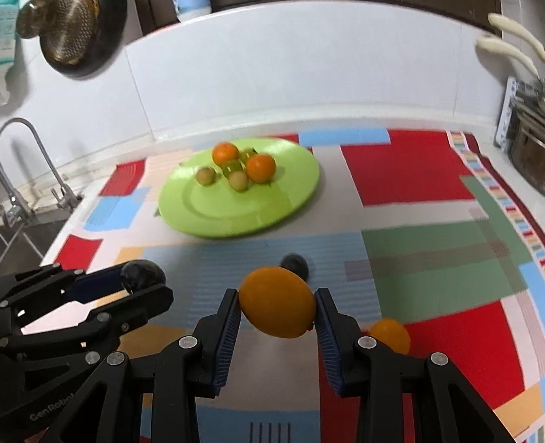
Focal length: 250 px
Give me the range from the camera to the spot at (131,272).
Around 12.7 cm.
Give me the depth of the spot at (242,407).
It's about 14.2 cm away.
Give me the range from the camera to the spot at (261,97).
It's 37.7 cm away.
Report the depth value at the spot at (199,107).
It's roughly 38.9 cm from the lens.
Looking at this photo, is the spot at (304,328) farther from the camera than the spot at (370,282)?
no
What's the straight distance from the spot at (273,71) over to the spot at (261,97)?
That's roughly 4.8 cm.
